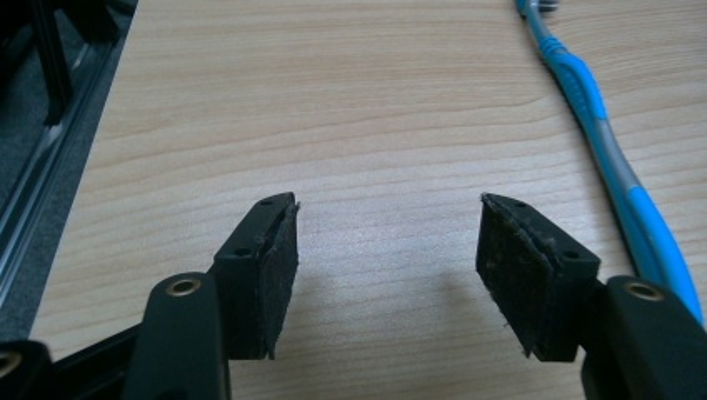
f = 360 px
- What's the camera depth reading for the spot at pixel (619,119)?
[1] 5.9 inches
[2] 3.0 inches
[3] 1.6 inches
- 1
- How far away does the spot at pixel (150,100) sit from the point where this was shot?
[1] 9.0 inches
[2] 13.3 inches
[3] 6.1 inches
- 3
- For this image, is the camera closer to the spot at pixel (2,125) or not, when compared with the spot at pixel (444,124)?
[1] Yes
[2] No
- 2
